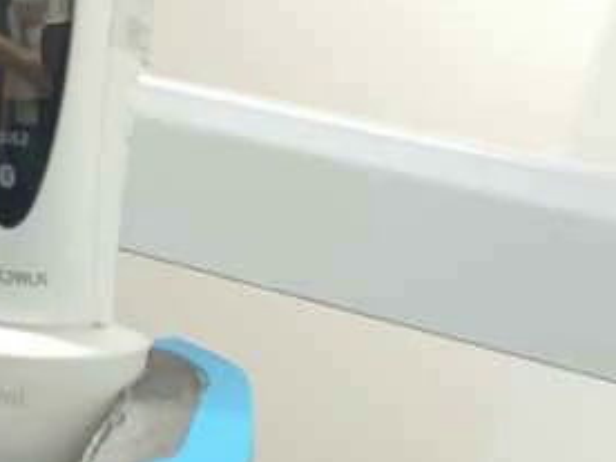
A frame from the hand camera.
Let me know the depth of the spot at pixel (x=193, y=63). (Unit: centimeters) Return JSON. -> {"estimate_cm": 113.8}
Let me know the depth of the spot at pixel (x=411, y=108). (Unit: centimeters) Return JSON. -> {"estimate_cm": 103.4}
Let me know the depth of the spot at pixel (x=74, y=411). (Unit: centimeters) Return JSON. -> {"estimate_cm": 11.4}
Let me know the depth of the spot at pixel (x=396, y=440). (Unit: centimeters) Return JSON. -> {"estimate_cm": 101.9}
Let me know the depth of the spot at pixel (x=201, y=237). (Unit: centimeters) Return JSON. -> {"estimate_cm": 27.0}
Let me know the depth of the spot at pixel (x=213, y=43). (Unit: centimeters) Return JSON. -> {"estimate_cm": 112.9}
